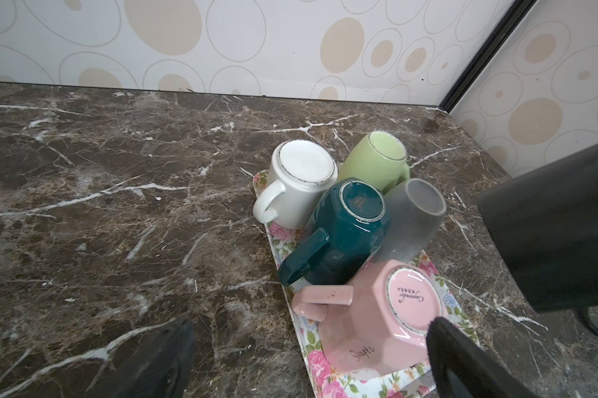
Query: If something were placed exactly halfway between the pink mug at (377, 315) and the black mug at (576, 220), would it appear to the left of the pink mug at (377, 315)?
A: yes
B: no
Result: B
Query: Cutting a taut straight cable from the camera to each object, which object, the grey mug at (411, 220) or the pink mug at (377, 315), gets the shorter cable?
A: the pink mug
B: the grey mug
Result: A
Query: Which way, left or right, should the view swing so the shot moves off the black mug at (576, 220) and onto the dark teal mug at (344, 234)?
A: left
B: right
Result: A
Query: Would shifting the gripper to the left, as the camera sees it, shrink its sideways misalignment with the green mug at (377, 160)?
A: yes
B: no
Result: B
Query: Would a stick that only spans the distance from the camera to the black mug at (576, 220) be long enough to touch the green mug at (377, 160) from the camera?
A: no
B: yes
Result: A
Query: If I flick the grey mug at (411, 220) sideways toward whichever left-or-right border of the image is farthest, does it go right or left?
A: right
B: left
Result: B
